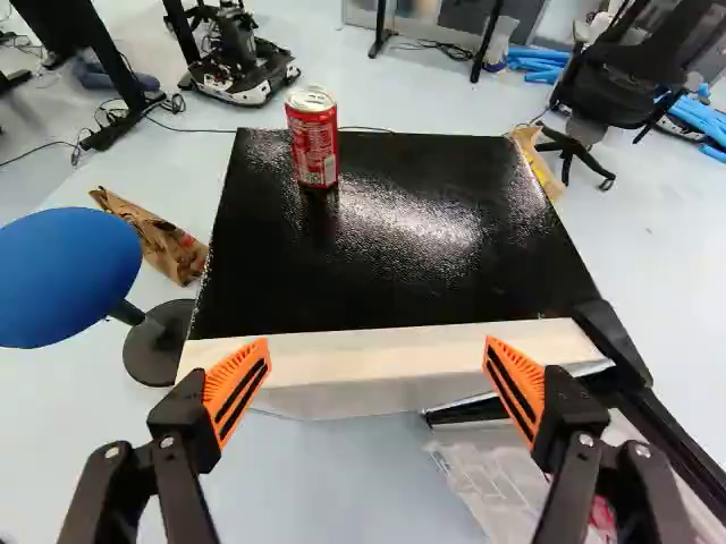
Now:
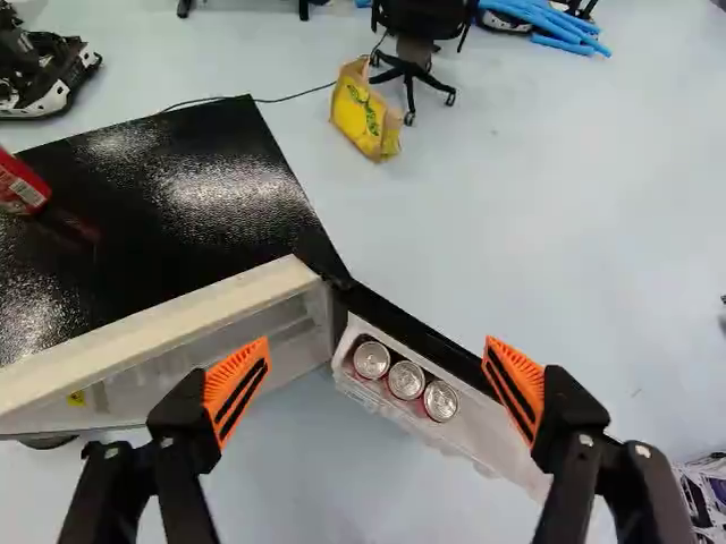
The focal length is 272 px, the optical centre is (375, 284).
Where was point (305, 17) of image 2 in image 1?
[475, 80]
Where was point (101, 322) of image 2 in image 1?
[374, 323]
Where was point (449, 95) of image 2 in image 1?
[606, 180]
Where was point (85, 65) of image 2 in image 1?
[287, 75]
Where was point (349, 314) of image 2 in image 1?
[620, 414]
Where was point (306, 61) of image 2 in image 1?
[467, 117]
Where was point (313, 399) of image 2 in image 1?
[392, 446]
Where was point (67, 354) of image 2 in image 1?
[339, 346]
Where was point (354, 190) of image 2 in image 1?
hidden
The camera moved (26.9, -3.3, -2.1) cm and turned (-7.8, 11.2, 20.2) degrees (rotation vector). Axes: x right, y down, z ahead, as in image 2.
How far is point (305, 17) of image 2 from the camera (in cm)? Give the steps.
In image 1: (475, 80)
Lens distortion: too large to triangulate
Depth by eye ≈ 205.0 cm
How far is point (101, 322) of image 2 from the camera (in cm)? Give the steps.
In image 1: (374, 323)
Lens distortion: small
Without the rotation = (374, 323) rotated by (7.8, -11.2, -20.2) degrees = (329, 294)
Parallax in x = 329 - 101 = 228 px
Pixels from centre = 329 - 375 = -46 px
Depth = (focal length × move right - pixels from centre × move ahead) / parallax = (272 × 26.9 - (-46) × (-2.1)) / 228 = (7316.8 - 96.6) / 228 = 7220.2 / 228 = 31.7 cm
